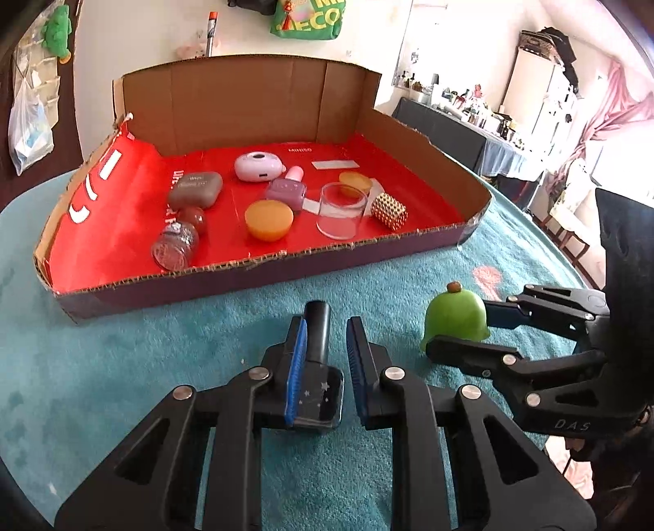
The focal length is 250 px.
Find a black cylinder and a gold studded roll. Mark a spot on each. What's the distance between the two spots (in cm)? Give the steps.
Black cylinder: pixel (316, 310), depth ~ 14.4 cm
Gold studded roll: pixel (389, 210), depth ~ 22.4 cm
Offset in the image plane ~ 9.8 cm
Depth offset = 22.4 - 14.4 = 8.0 cm
Total distance = sqrt(offset in the image plane**2 + depth offset**2) = sqrt(9.8**2 + 8.0**2) = 12.7 cm
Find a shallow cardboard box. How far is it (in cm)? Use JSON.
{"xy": [232, 100], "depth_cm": 27.1}
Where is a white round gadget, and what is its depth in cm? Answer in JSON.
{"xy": [257, 166], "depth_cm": 24.0}
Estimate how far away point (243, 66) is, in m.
0.24
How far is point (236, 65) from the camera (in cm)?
23.5
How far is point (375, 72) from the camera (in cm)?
28.6
